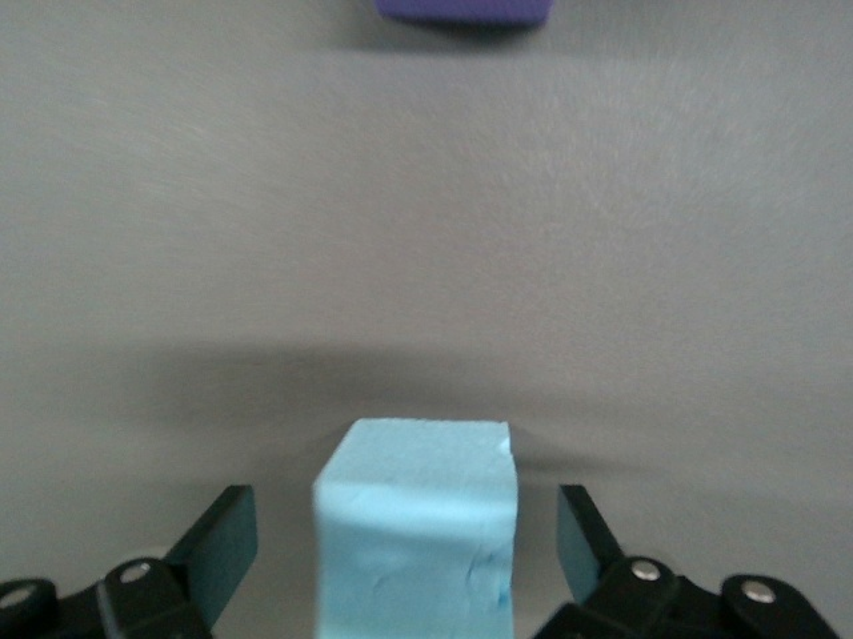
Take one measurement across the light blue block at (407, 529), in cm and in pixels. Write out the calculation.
Physical span: about 5.4 cm
Edges: (316, 529), (515, 529)
Span in the image = 515 - 316 = 199 px
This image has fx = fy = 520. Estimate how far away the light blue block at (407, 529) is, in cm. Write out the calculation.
Depth = focal length * physical span / span in the image = 520 * 5.4 / 199 = 14.1 cm
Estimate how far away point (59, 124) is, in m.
0.199
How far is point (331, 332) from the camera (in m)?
0.200
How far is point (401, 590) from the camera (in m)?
0.137
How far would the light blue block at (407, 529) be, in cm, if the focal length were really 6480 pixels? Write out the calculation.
Depth = focal length * physical span / span in the image = 6480 * 5.4 / 199 = 175.8 cm
